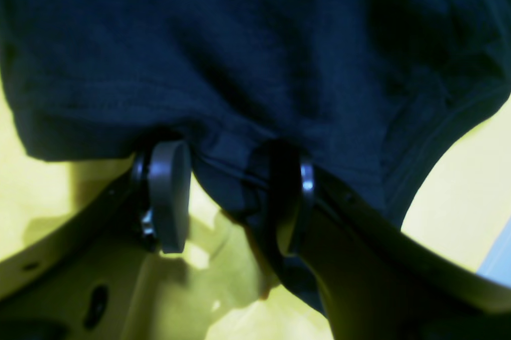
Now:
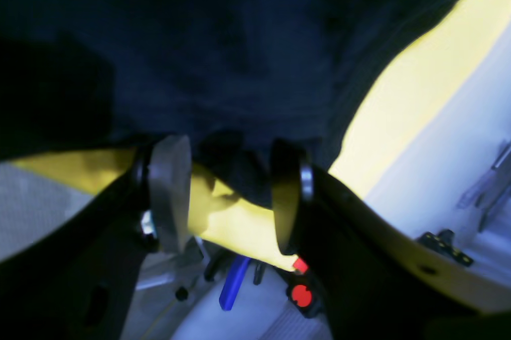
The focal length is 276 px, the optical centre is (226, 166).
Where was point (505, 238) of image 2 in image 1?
out of view
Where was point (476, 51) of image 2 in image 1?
out of view
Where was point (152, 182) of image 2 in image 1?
on the gripper
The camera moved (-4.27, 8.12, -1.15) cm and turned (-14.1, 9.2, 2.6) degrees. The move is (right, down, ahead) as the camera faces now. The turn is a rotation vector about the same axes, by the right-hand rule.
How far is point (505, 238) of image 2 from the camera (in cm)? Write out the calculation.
Same point in image 1: out of view, so can't triangulate
Depth by eye ≈ 117.5 cm
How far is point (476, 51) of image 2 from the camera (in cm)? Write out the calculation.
Same point in image 1: out of view, so can't triangulate
Depth by eye ≈ 28.0 cm
